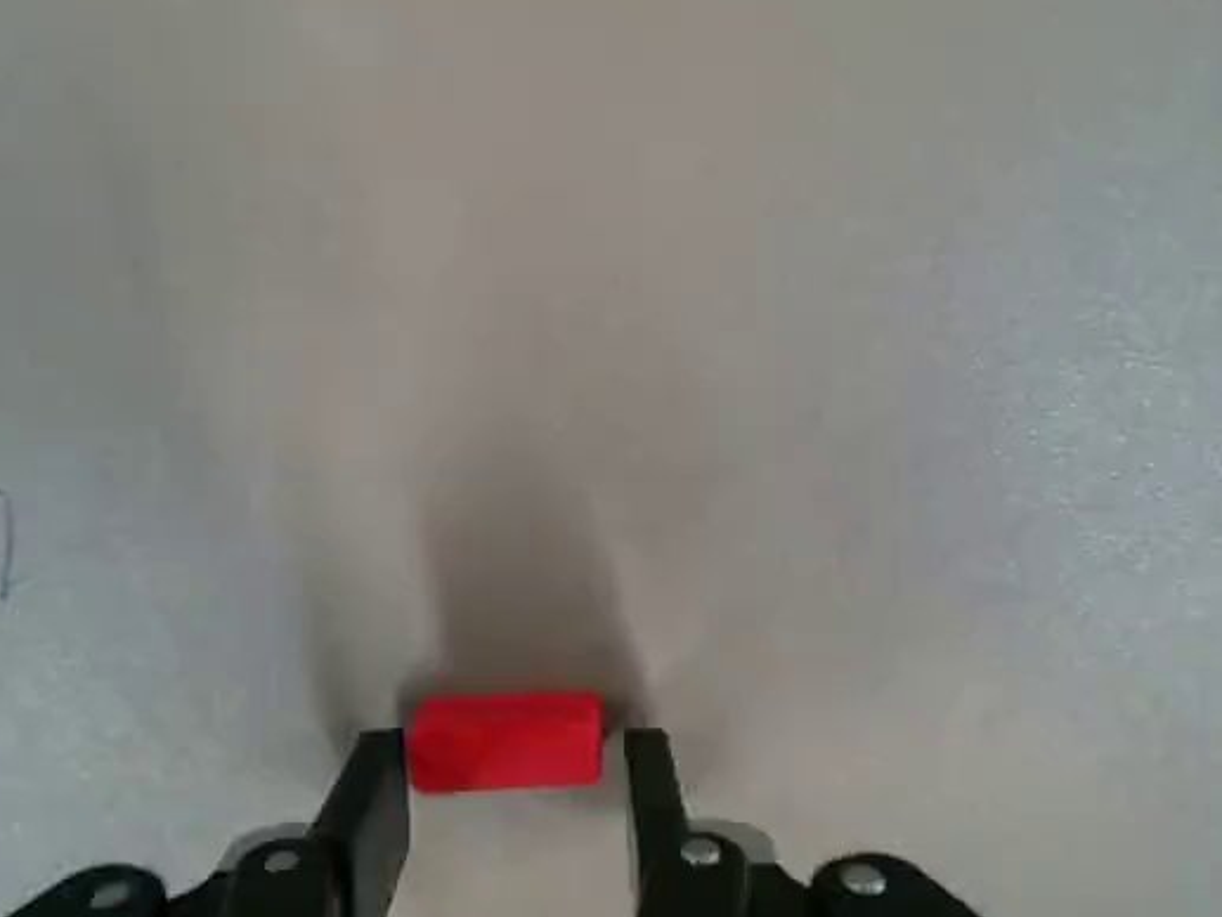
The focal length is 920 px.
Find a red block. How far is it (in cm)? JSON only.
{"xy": [516, 740], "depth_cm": 14.9}
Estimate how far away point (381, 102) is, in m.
0.141
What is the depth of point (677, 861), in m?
0.105
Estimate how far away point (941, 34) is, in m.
0.137
